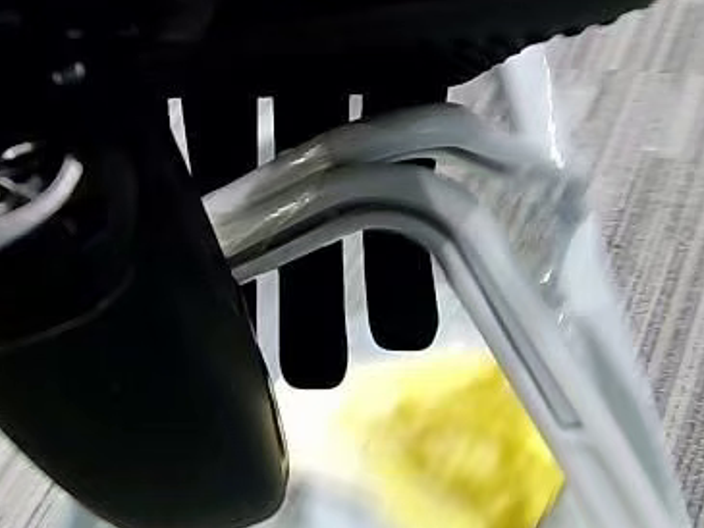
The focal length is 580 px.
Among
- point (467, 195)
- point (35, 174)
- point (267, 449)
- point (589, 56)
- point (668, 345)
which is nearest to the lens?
point (35, 174)

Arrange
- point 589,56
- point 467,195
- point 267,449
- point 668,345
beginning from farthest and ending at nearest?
point 589,56
point 668,345
point 467,195
point 267,449

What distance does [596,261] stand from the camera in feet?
2.35

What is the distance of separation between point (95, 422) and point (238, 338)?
18mm

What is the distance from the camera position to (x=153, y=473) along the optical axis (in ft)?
0.21

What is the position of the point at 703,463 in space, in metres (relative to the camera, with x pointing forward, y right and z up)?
(0.582, 0.313, -0.182)

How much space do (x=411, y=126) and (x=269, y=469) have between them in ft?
0.18

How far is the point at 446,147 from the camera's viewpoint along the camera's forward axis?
0.09 metres

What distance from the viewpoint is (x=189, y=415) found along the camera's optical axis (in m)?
0.06

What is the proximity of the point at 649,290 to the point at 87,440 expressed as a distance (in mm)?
710

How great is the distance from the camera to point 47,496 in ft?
2.55

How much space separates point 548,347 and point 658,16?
890 mm

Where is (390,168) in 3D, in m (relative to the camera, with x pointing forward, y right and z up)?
(0.093, 0.006, 0.015)

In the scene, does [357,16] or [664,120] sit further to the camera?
[664,120]

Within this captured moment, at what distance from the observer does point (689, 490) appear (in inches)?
22.60

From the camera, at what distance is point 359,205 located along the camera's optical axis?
0.307 ft

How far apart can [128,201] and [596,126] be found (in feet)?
2.79

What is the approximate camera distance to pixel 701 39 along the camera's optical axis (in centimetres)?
83.3

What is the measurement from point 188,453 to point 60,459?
1.4 centimetres

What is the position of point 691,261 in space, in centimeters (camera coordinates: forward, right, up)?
(68.5, 35.5, 0.3)

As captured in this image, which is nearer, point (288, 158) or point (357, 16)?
point (357, 16)

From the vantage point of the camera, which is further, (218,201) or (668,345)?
(668,345)

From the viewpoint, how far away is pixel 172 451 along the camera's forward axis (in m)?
0.06
